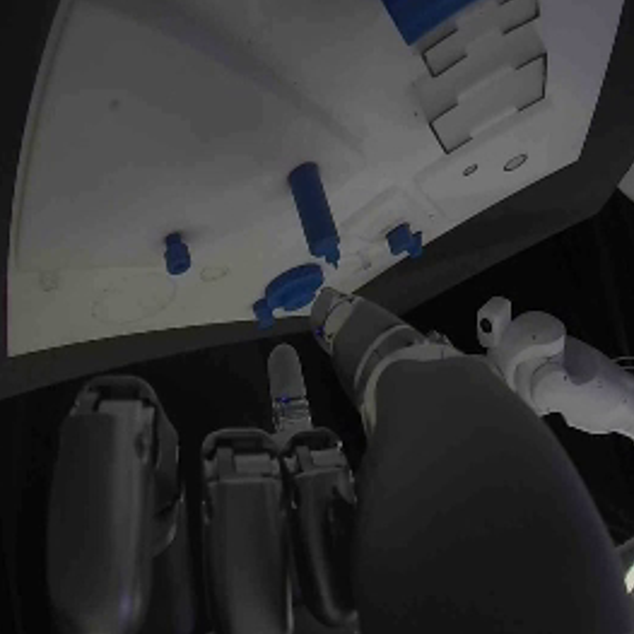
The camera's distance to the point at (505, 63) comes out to 0.13 m.
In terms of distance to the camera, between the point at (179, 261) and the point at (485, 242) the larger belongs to the point at (485, 242).
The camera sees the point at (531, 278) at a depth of 1.04 m.
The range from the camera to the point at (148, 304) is 0.24 m.
